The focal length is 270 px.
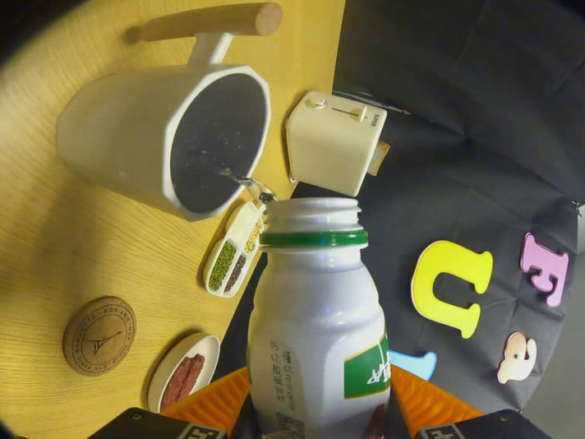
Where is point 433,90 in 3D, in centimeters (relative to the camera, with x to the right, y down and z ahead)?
(41.7, -49.1, 67.8)

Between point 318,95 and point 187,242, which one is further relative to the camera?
point 318,95

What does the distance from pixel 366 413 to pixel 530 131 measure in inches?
40.41

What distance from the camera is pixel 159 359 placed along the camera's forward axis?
0.857ft

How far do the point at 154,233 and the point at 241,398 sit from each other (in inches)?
7.88

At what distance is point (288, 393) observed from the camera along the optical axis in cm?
7.5

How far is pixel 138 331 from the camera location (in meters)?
0.224

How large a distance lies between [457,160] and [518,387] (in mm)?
960

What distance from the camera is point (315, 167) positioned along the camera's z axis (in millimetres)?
480

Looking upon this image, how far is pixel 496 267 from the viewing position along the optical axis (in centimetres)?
64.5

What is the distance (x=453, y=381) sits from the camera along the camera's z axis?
53.9 centimetres

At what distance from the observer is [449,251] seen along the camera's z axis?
2.198 ft

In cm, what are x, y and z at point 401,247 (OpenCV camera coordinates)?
(29.4, 8.0, 68.4)

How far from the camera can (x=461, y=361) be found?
56.1 cm

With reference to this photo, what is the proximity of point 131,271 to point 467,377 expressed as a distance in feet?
2.902

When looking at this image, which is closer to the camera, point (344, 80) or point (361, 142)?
point (361, 142)

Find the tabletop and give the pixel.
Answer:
(23, 224)

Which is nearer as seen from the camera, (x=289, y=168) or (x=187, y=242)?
(x=187, y=242)
